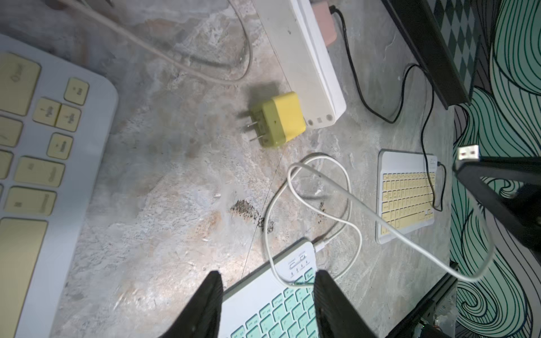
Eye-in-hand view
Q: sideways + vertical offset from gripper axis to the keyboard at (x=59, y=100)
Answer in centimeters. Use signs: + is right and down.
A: -13.2, -7.2
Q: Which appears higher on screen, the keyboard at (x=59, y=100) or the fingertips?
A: the keyboard at (x=59, y=100)
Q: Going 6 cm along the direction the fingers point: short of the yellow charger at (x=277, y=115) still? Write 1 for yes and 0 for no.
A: 1
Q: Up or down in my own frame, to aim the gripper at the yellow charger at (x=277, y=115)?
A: up
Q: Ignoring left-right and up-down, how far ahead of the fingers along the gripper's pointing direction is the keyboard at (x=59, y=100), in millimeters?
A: 64
